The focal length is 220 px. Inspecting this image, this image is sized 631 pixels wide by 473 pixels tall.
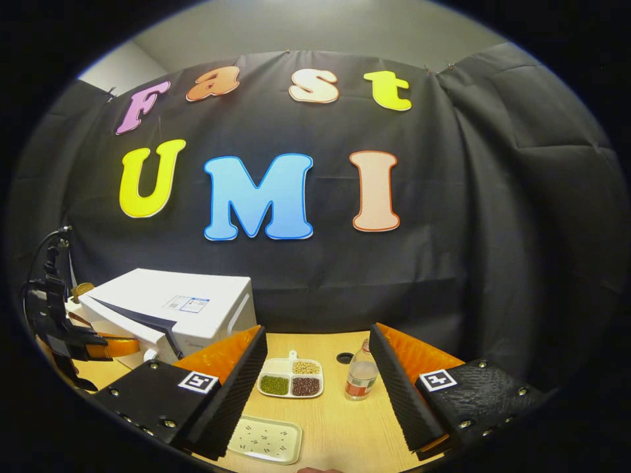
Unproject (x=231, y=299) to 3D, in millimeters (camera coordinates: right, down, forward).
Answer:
(-176, 148, 395)

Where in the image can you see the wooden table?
(342, 427)

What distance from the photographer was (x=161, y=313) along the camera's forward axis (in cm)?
28.3

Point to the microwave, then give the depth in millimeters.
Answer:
(179,309), 313 millimeters

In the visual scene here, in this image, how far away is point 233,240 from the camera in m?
0.59

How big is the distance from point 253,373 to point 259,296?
531 mm

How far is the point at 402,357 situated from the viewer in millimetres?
91

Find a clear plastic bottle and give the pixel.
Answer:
(361, 378)

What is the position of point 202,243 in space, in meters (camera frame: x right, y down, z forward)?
(-0.348, 0.023, 0.580)

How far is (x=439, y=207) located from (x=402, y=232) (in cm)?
17.2

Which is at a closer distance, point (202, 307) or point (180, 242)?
point (202, 307)

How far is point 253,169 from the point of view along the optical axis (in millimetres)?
579

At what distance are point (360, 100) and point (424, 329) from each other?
3.159 feet

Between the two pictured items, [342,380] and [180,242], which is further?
[180,242]

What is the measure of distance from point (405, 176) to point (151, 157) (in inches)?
35.19

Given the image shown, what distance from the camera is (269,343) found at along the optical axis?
1.786 ft

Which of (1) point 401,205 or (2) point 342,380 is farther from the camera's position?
(1) point 401,205

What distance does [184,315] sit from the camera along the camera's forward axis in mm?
295

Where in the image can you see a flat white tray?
[265,439]

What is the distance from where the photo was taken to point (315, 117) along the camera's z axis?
58.4 cm

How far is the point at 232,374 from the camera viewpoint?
0.245 feet
